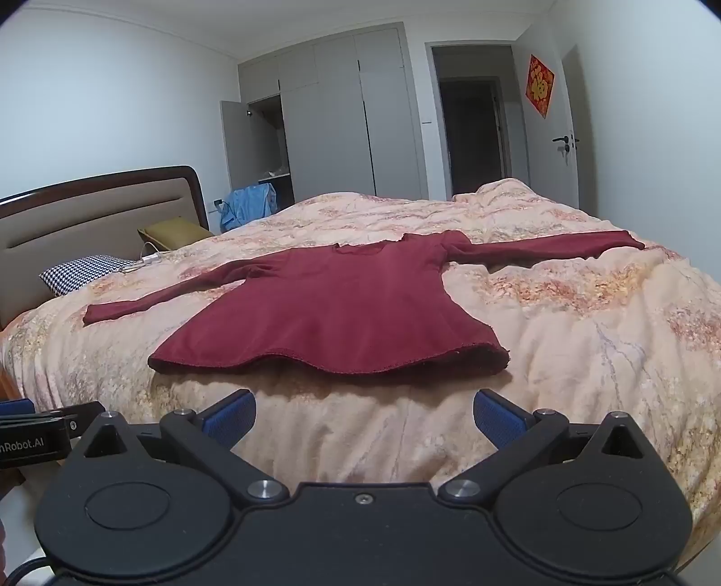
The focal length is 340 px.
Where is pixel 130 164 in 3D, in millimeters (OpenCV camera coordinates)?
(-1635, -1018, 1755)

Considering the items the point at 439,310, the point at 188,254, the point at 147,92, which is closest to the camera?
the point at 439,310

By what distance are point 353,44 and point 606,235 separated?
10.302 feet

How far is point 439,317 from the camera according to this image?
1.024 feet

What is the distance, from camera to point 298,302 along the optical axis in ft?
1.265

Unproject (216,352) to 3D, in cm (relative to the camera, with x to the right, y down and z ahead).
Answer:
(-15.3, 4.3, 32.3)

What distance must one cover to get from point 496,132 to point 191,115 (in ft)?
12.146

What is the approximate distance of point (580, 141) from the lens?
215.9cm

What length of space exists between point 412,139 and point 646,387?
3.050 metres

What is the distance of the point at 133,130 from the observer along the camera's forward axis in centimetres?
171.9

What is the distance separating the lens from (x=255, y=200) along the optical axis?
2.769 m

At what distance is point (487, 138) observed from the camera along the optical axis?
12.913 feet

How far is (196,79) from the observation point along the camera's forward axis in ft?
7.253

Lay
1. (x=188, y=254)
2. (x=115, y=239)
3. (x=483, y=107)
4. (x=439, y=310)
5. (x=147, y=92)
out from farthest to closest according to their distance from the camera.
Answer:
1. (x=483, y=107)
2. (x=147, y=92)
3. (x=115, y=239)
4. (x=188, y=254)
5. (x=439, y=310)

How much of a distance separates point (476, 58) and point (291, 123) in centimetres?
235.8

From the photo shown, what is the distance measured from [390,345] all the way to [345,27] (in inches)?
138.33

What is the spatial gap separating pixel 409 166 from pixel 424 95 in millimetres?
707

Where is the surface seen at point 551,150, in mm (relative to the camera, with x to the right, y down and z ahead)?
(1454, -1253, 2131)

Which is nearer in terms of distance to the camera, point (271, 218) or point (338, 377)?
point (338, 377)

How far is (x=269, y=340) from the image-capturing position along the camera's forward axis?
0.312 m

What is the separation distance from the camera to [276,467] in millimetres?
243

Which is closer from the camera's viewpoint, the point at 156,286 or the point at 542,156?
the point at 156,286
